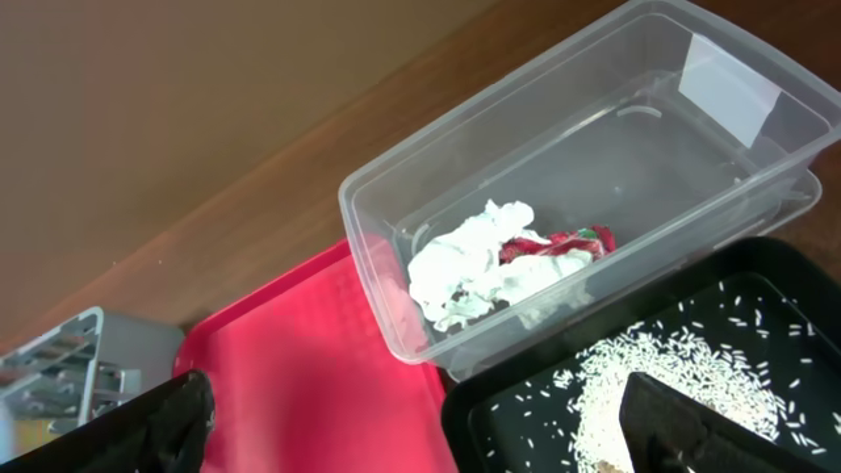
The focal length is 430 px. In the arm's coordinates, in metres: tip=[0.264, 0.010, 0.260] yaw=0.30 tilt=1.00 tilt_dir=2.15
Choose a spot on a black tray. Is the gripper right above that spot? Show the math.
Black tray: pixel (760, 270)
Spot straight below the gripper: (560, 451)
Error right in the picture ≈ 0.159 m
Error up in the picture ≈ 0.116 m
Picture right, in the arm's axes = (cos(yaw), sin(yaw)) = (cos(0.30), sin(0.30)) = (0.955, 0.296)
Picture up, in the arm's axes = (-sin(yaw), cos(yaw)) = (-0.296, 0.955)
Move = error right × picture right + error up × picture up = 0.159 × (0.955, 0.296) + 0.116 × (-0.296, 0.955) = (0.118, 0.158) m
Target = tip + move = (0.264, 0.010) + (0.118, 0.158) = (0.382, 0.168) m
Length of the move = √(0.118² + 0.158²) = 0.197 m
Lined up (within 0.02 m)? 0.197 ≥ 0.02, so no
